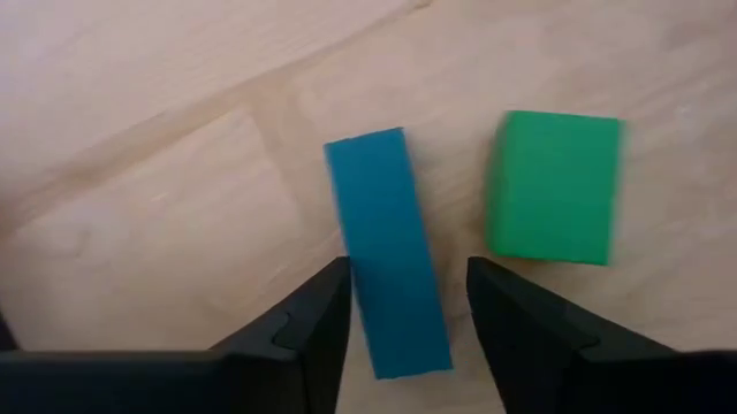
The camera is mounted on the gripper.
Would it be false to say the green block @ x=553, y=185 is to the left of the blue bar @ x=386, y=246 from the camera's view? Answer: yes
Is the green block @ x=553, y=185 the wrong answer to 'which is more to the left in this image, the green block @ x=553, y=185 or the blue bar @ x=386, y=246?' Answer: yes
